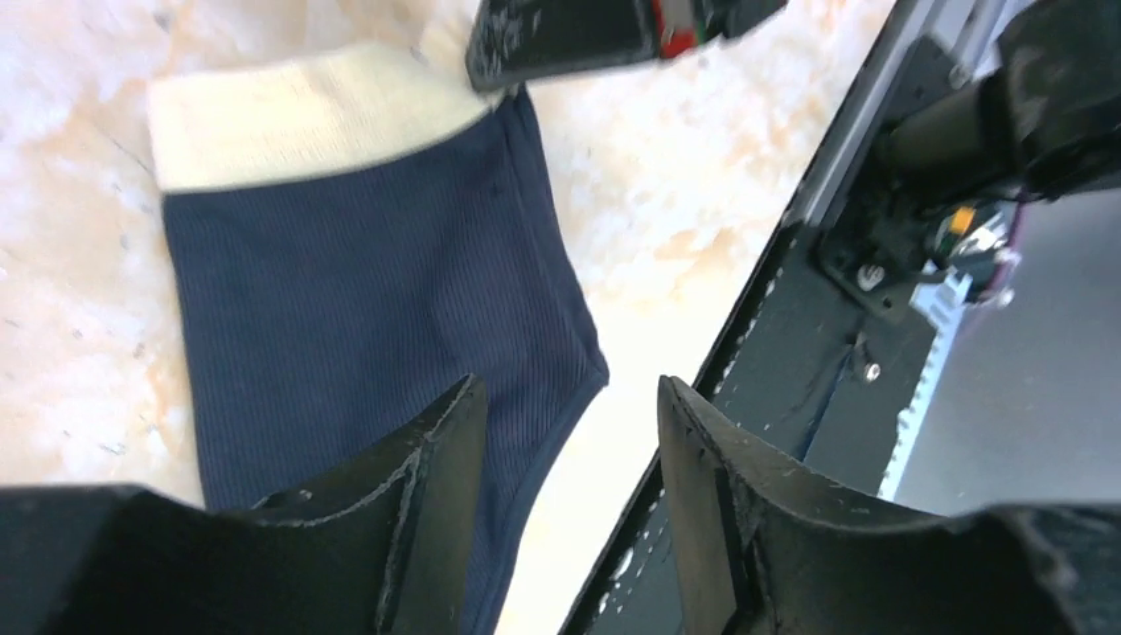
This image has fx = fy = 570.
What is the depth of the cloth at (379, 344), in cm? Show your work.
True size: about 14.8 cm
Opposite edges: (190, 373), (589, 314)
Size in the image = sqrt((589 - 190)^2 + (373 - 314)^2) = 403 px
Depth = focal length * true size / size in the image = 570 * 14.8 / 403 = 20.9 cm
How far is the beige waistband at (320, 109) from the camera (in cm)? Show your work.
True size: about 4.3 cm
Opposite edges: (311, 57), (331, 172)
Size in the image = sqrt((331 - 311)^2 + (172 - 57)^2) = 117 px
Depth = focal length * true size / size in the image = 570 * 4.3 / 117 = 20.9 cm
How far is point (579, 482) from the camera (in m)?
0.251
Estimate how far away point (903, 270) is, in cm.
33.1
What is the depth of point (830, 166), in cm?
33.5
